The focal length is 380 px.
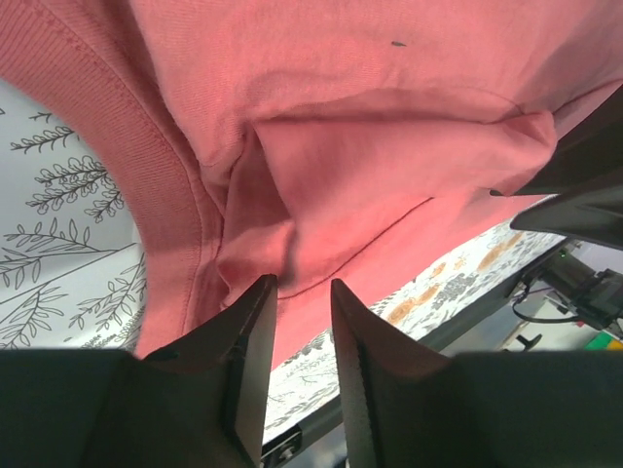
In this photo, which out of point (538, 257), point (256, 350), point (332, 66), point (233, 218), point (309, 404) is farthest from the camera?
point (538, 257)

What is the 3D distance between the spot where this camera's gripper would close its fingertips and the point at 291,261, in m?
0.020

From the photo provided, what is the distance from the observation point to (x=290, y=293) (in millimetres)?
181

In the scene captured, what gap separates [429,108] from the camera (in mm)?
179

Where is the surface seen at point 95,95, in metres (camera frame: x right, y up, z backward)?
(-0.057, 0.039, -0.104)

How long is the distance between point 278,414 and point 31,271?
290mm

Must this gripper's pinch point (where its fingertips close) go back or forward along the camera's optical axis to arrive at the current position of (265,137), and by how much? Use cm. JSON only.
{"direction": "back", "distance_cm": 2.1}

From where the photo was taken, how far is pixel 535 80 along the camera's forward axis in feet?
0.740

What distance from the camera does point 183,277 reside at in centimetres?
16.4

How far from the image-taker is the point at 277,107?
5.14 inches

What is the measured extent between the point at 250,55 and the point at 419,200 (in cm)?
13.4

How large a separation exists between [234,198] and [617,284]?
65.5 cm

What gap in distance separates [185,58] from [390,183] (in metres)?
0.096

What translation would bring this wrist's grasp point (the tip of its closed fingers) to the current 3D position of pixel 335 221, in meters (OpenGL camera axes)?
(0.015, 0.025, -0.011)

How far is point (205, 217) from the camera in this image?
0.149 metres

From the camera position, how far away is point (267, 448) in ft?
1.325

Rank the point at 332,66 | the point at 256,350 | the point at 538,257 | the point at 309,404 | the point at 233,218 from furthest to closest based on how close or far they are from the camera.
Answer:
1. the point at 538,257
2. the point at 309,404
3. the point at 233,218
4. the point at 332,66
5. the point at 256,350

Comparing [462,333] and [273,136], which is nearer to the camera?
[273,136]

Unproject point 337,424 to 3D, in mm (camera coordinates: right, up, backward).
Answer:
(46, -254, -517)

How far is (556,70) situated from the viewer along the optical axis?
23.5cm

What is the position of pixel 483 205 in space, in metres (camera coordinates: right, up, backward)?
(0.134, 0.024, -0.284)

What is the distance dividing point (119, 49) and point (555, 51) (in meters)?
0.235

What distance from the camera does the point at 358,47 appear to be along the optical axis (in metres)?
0.129

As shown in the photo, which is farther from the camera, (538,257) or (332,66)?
(538,257)

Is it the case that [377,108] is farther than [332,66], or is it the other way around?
[377,108]

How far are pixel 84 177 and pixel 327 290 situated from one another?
0.409 ft

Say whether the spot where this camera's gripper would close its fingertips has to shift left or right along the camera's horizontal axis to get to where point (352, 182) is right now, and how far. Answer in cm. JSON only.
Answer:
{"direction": "right", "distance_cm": 2.0}
